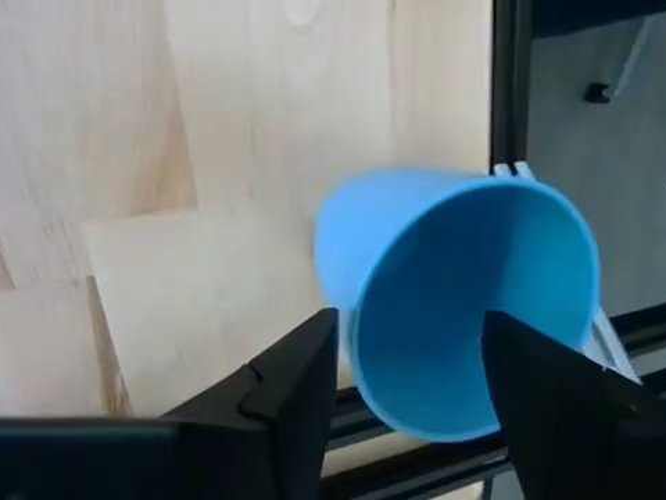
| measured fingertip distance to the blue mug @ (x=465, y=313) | 59 mm |
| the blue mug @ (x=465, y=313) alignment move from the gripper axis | 22 mm to the right and 21 mm down |
